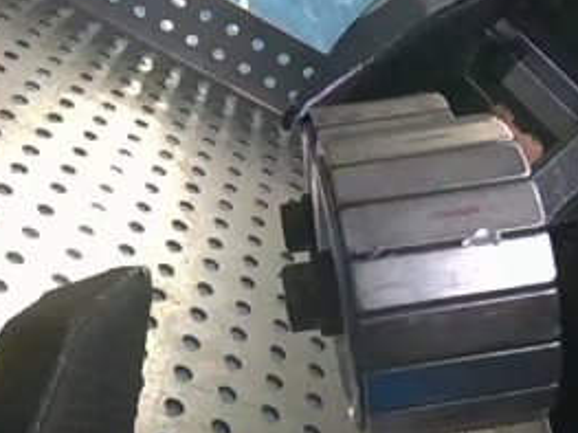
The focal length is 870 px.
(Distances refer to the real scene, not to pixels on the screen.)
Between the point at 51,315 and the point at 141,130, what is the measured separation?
29.5 cm

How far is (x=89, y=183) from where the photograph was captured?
0.323 m

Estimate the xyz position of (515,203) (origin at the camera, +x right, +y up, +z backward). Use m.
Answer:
(0.030, 0.002, -0.116)

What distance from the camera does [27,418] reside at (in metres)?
0.070

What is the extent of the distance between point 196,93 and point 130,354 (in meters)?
0.341

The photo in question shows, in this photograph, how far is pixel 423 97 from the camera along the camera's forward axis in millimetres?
137

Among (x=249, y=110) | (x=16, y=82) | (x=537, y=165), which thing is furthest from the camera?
(x=249, y=110)

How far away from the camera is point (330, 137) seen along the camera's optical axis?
0.429 feet

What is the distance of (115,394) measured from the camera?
0.095m

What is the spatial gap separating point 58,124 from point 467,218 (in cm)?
26.1

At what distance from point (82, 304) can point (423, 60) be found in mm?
90

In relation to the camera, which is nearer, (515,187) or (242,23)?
(515,187)

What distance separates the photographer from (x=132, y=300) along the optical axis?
10.9 centimetres

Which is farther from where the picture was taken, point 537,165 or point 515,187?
point 537,165

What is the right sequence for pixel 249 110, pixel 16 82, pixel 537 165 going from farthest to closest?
pixel 249 110 > pixel 16 82 > pixel 537 165

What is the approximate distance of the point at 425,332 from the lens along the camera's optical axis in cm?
11.3

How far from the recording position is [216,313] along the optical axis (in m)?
0.297

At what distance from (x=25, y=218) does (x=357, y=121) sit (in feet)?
0.604

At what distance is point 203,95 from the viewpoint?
43.5 cm

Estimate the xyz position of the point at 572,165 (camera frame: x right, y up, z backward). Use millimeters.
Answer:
(50, 9, -153)

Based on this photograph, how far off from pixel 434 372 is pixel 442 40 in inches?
2.74

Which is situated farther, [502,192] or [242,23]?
[242,23]

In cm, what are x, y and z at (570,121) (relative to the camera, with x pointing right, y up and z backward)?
(6.1, 2.1, -18.7)
